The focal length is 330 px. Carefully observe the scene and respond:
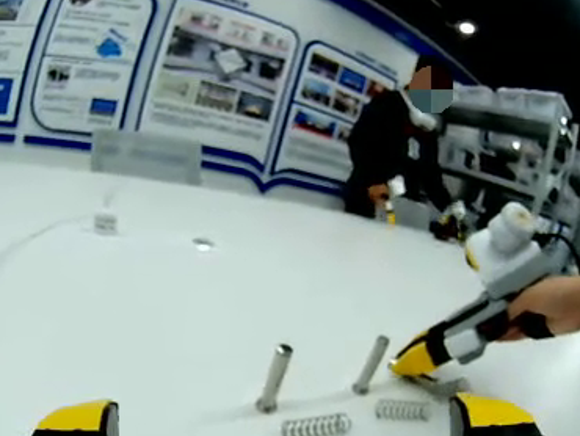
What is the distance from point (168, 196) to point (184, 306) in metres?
0.561

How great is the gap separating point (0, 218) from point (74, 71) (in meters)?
1.793

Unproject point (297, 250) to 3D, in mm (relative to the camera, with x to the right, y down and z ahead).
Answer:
(14, 65, 673)

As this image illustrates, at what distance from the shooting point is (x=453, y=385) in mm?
304

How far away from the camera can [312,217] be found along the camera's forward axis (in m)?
1.094

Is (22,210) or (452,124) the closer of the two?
(22,210)

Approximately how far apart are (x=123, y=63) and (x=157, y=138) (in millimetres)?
1135

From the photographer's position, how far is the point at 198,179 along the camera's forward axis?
122.9 centimetres

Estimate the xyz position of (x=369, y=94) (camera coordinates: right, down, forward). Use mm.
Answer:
(672, -1053, 2635)

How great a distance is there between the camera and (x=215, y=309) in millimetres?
352

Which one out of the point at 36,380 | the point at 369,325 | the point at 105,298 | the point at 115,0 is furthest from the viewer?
the point at 115,0

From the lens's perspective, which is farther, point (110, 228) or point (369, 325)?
point (110, 228)

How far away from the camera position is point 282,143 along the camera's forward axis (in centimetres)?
243.8

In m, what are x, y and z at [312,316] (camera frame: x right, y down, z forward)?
(0.029, 0.122, 0.402)

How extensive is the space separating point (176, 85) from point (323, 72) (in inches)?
43.92

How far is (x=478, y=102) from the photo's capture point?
7.716 feet

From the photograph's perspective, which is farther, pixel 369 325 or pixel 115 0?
pixel 115 0

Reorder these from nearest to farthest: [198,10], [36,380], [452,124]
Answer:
1. [36,380]
2. [198,10]
3. [452,124]

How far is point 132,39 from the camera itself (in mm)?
1740

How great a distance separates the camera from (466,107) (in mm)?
2463

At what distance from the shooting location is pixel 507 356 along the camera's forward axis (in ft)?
1.318

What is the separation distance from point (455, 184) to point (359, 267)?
9.680ft

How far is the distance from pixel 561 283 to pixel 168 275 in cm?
44.1
